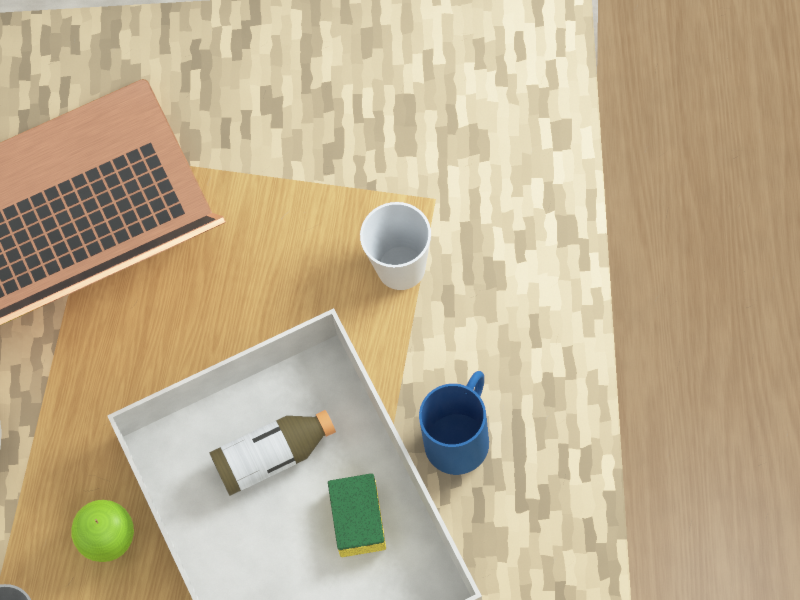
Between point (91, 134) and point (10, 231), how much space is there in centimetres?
16.4

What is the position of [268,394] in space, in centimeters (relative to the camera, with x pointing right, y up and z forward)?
(-16.1, -11.6, 304.4)

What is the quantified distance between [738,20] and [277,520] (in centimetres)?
154.0

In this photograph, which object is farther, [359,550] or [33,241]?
[33,241]

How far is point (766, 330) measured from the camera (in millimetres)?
3932

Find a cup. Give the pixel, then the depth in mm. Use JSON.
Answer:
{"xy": [397, 243], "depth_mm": 3097}

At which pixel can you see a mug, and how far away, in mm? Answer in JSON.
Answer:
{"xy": [455, 426], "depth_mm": 3012}

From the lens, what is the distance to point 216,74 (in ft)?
10.56

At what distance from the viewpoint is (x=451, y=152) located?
315.3 cm

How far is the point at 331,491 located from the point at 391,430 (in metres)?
0.10

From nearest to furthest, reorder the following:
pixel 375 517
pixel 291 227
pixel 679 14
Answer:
pixel 375 517
pixel 291 227
pixel 679 14

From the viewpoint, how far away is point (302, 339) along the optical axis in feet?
9.94

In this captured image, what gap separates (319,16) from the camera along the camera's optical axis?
3.24 metres

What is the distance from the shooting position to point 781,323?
393.4cm

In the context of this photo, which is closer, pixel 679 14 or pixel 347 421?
pixel 347 421

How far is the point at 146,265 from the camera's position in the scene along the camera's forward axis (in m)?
3.12

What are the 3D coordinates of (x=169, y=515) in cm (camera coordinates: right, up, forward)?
(-27.7, -25.9, 299.5)

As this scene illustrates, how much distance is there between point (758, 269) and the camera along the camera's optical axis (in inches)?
156.35

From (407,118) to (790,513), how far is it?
3.397ft
